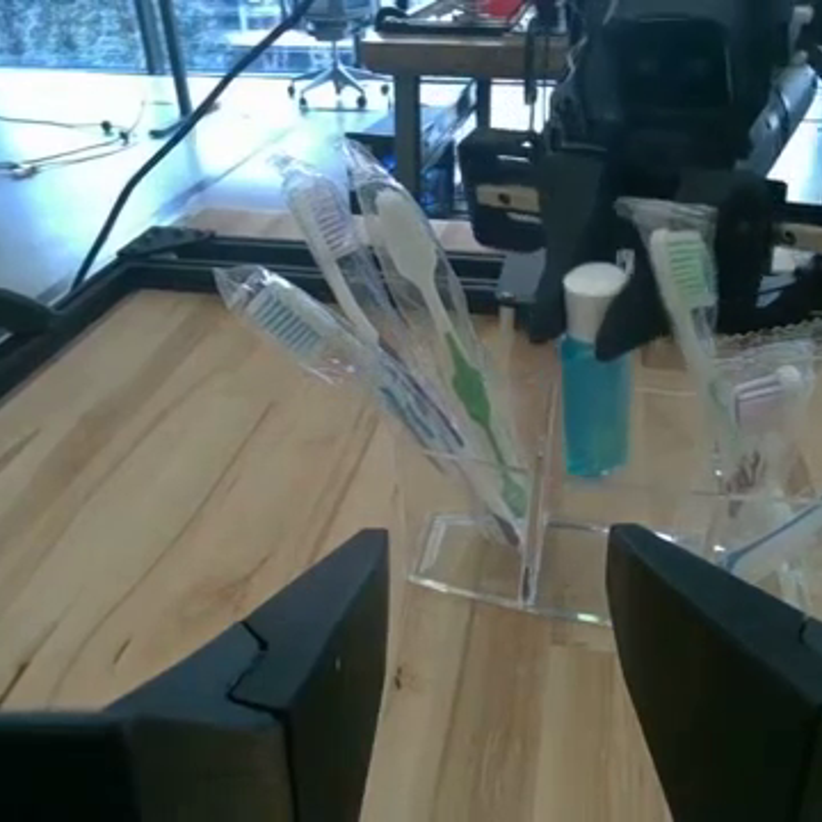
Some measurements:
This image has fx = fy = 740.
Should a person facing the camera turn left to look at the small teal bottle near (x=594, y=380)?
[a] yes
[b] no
a
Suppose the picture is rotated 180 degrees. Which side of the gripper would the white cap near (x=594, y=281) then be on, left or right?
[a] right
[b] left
b
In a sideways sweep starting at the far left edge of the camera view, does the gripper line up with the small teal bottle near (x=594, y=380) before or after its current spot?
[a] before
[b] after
b
